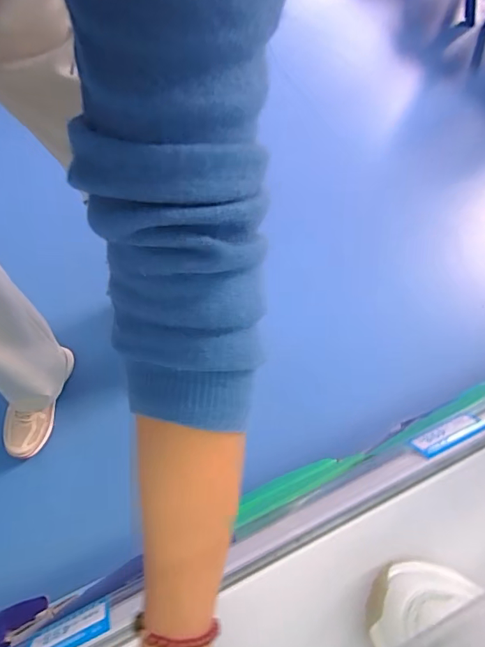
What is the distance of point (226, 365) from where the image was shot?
0.21 metres

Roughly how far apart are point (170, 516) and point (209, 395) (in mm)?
81

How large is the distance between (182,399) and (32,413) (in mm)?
812

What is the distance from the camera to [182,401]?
21.8 centimetres

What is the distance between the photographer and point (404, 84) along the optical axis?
63.87 inches

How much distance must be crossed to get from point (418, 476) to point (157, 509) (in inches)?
10.93

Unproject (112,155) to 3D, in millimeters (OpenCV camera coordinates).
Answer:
(-52, -65, 176)

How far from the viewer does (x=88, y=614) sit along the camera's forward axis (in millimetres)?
355

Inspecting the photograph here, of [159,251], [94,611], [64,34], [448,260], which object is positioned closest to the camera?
[159,251]

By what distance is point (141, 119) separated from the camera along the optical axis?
0.17 meters

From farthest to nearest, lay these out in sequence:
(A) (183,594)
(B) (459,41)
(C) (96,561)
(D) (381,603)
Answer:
(B) (459,41) → (C) (96,561) → (D) (381,603) → (A) (183,594)

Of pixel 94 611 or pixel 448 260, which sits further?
pixel 448 260

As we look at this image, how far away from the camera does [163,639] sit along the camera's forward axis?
0.23 meters

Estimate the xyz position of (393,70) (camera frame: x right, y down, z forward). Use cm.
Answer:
(51.9, -86.8, 163.5)

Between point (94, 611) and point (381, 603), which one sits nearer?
point (381, 603)

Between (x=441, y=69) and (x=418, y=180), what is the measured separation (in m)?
0.39

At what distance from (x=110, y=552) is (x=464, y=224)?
1.35 metres

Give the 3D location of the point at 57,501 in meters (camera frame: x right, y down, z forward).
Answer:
(-0.419, 0.405, 0.933)

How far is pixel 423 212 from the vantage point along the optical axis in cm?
149.1

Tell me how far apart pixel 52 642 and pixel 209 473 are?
0.831 ft

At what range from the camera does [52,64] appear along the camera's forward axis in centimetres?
46.9

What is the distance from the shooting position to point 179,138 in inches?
6.78

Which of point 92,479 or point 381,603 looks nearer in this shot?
point 381,603
